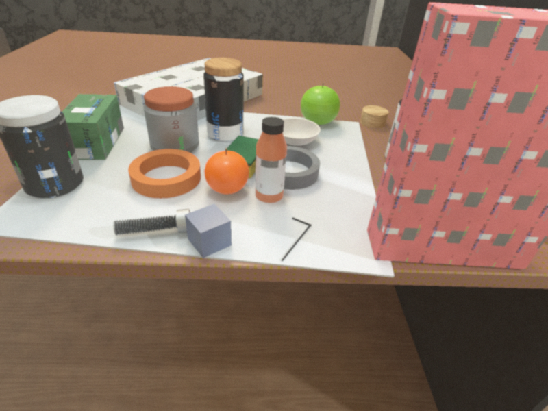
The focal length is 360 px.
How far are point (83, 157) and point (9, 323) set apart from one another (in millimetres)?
869

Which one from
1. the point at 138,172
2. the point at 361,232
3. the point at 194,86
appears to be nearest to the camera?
the point at 361,232

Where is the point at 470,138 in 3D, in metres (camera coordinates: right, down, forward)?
(0.191, -0.066, 0.353)

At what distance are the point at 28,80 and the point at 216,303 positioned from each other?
0.841 metres

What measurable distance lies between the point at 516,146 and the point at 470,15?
0.142 m

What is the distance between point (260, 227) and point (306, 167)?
0.591ft

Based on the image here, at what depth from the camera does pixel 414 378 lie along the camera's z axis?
42.05 inches

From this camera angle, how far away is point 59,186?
1.692ft

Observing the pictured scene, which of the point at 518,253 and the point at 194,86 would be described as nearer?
the point at 518,253

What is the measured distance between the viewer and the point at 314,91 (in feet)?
2.396

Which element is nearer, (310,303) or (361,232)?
(361,232)

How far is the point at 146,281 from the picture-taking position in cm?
130.7

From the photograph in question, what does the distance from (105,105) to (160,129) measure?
0.121 meters

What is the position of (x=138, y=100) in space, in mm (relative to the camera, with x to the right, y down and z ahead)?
(-280, -217, 746)

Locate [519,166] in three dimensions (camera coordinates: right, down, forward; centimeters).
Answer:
(25.1, -4.0, 37.0)

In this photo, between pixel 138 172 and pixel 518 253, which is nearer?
pixel 518 253

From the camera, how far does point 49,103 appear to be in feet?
1.587

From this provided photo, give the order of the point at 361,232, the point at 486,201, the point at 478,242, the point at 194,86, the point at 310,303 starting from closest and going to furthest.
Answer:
1. the point at 486,201
2. the point at 478,242
3. the point at 361,232
4. the point at 194,86
5. the point at 310,303

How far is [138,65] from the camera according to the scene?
1.042 meters

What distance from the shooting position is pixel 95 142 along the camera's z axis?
59.4 centimetres

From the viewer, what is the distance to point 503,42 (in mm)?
300

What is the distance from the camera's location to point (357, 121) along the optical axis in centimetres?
80.5

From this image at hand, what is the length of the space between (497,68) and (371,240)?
24.1 cm
